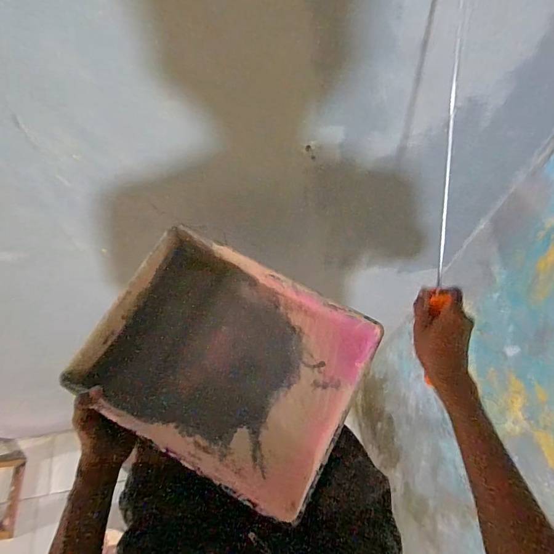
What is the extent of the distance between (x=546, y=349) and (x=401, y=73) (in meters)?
0.65

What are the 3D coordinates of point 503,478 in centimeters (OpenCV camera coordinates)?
(24.0, 21.4, 39.9)

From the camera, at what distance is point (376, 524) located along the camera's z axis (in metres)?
0.48

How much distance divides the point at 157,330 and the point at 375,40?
0.50 metres

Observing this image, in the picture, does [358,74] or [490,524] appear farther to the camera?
[358,74]

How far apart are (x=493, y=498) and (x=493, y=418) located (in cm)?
70.9

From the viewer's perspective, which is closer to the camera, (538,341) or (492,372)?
(538,341)

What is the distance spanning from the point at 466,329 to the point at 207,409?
362 millimetres

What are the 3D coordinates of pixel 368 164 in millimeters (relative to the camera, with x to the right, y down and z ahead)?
(166, -205, 681)

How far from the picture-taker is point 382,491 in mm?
514

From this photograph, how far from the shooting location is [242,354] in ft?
1.87

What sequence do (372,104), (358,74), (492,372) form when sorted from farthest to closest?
(492,372) > (372,104) > (358,74)

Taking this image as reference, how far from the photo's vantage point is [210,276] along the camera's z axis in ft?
1.99

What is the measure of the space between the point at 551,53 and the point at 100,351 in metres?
0.78

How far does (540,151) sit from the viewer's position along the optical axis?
2.363 ft

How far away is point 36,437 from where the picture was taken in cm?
228.3

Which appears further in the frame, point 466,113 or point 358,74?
point 466,113

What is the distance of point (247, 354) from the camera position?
22.41 inches

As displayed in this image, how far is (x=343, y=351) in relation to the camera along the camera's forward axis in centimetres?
55.0

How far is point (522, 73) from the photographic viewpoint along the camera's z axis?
56.7 centimetres

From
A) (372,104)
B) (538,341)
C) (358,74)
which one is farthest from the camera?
(538,341)

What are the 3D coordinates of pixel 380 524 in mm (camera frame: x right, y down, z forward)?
(132, 316, 479)

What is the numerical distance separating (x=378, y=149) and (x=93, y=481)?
660mm
